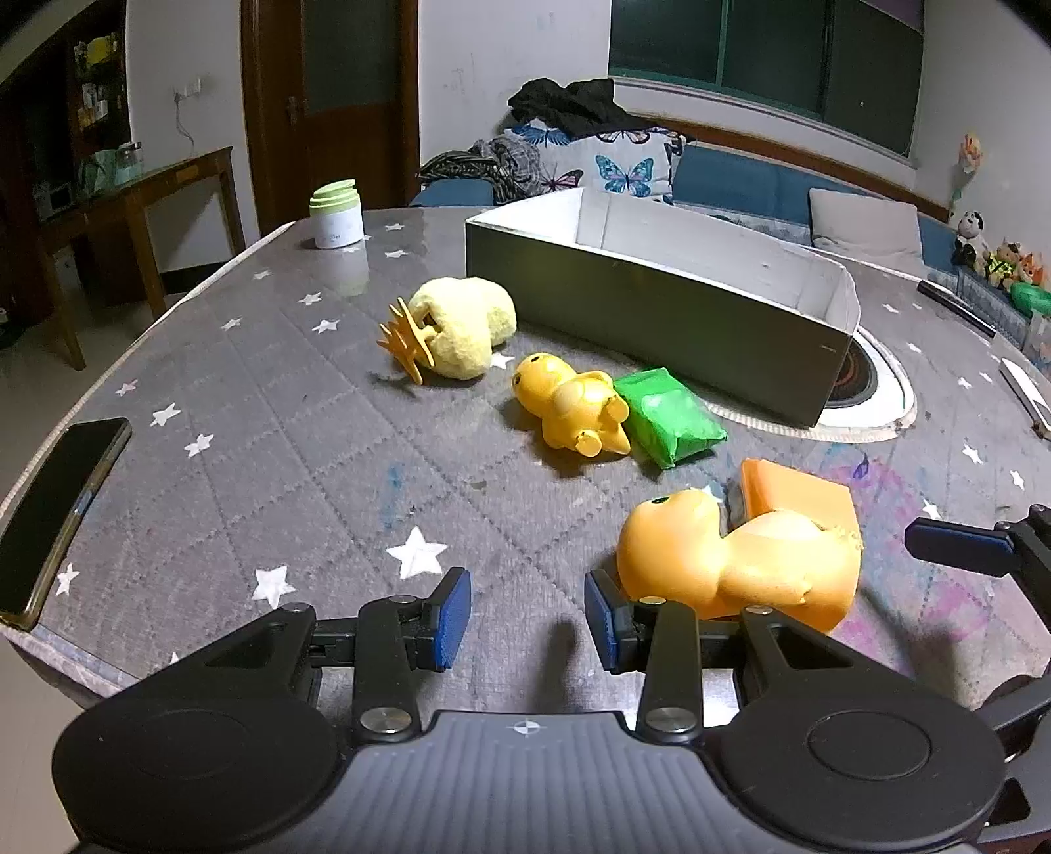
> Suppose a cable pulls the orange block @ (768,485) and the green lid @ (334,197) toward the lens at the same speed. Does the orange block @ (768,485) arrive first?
Yes.
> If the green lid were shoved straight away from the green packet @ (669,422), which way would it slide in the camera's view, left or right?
Left.
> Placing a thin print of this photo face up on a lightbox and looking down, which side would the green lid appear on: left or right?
Left.
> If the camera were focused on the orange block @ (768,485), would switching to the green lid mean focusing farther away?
Yes.
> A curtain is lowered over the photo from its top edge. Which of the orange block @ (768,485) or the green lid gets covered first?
The green lid.
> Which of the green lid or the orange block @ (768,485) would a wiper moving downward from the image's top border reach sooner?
The green lid.
